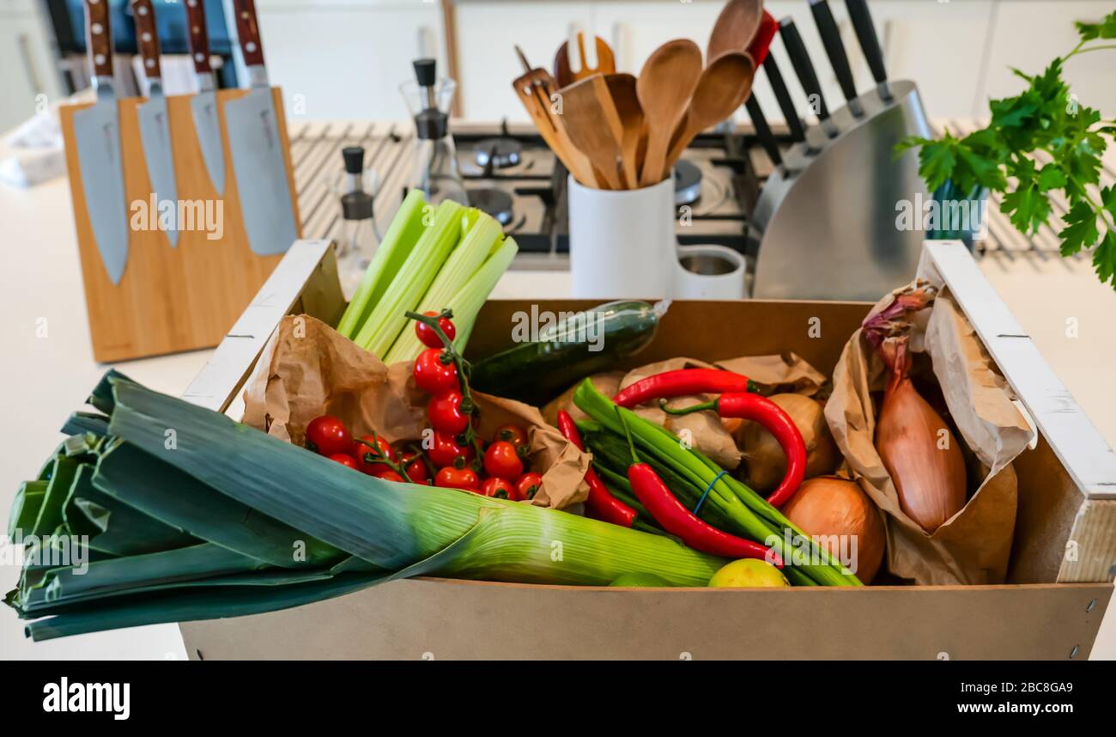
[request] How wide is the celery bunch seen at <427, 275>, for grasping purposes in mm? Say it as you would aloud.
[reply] Eighty-nine millimetres.
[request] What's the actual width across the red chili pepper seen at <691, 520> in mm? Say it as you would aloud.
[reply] Sixteen millimetres.
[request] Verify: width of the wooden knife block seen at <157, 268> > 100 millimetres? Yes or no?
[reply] Yes.
